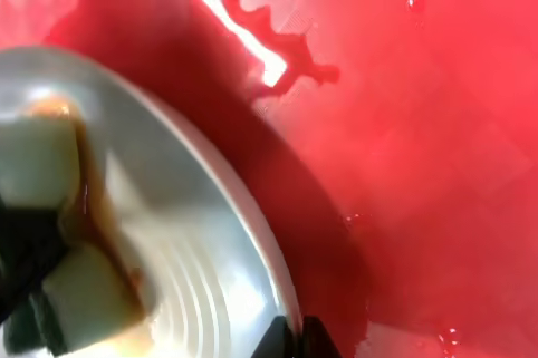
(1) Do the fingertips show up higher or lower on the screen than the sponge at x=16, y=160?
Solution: lower
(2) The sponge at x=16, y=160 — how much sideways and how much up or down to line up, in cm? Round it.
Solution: 9 to the left; 3 up
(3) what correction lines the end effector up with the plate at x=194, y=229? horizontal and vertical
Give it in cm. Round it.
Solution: 3 to the left; 2 up
